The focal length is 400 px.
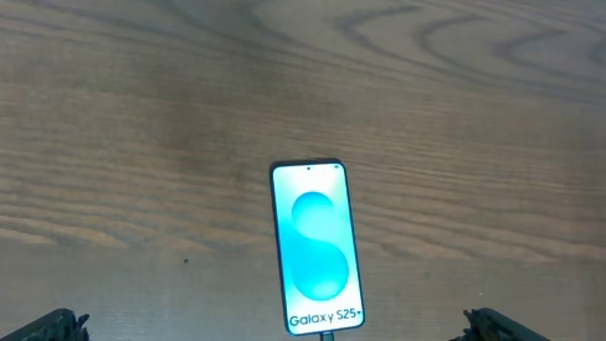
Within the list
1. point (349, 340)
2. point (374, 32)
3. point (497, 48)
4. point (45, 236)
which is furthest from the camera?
point (497, 48)

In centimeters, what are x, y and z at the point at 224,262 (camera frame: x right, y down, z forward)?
(-7.2, 8.3, 35.8)

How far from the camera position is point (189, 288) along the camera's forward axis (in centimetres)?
34.5

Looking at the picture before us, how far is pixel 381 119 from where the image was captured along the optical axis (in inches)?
17.17

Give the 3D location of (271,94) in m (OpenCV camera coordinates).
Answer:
(-0.033, -0.076, 0.409)

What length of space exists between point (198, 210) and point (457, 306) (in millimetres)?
274

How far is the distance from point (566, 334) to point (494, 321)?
44.5cm

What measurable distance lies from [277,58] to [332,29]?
73 mm

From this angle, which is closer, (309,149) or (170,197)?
(170,197)

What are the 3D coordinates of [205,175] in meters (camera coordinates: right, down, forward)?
(-0.092, 0.005, 0.372)

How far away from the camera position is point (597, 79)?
53.2 cm

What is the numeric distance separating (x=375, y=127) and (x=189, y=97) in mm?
192

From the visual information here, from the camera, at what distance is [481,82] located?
19.01 inches

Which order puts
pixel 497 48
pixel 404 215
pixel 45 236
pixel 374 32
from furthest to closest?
pixel 497 48 > pixel 374 32 > pixel 404 215 > pixel 45 236

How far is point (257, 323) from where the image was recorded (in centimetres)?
35.4

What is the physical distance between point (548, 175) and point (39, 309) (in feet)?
1.747

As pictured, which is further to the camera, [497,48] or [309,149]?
[497,48]

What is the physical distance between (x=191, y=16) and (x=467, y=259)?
0.375 metres

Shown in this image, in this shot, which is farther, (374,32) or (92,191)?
(374,32)

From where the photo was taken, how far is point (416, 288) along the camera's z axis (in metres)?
0.402

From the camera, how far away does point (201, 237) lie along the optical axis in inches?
14.09

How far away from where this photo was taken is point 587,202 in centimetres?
48.4

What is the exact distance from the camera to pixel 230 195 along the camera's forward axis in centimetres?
37.4
